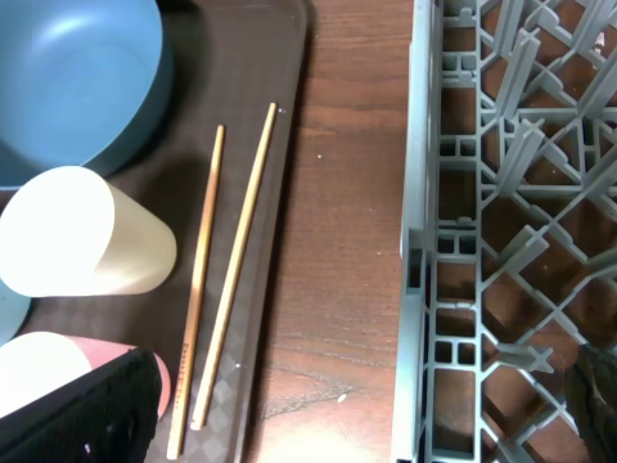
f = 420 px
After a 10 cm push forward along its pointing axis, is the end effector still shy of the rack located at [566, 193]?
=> Yes
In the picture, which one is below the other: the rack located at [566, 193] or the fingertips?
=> The fingertips
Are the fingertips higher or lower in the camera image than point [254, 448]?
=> Higher
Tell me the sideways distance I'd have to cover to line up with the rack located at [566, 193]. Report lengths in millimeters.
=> 132 mm right
